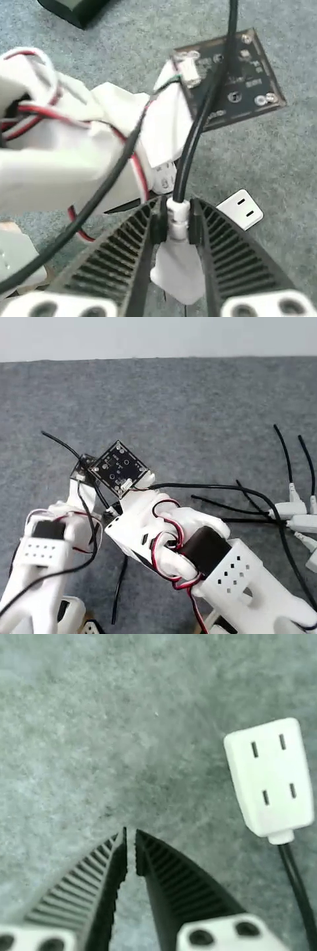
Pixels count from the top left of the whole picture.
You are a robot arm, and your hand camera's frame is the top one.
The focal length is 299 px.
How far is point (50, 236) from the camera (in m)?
0.266
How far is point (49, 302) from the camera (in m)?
0.071
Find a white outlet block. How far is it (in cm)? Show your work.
Location: (239, 208)
Edges: (229, 196), (252, 226)
Size in the image = √((252 - 229)² + (226 - 196)²) = 38 px
True size ≈ 3.3 cm
Depth = focal length · true size / size in the image = 299 · 3.3 / 38 = 26.0 cm
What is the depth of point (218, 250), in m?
0.098
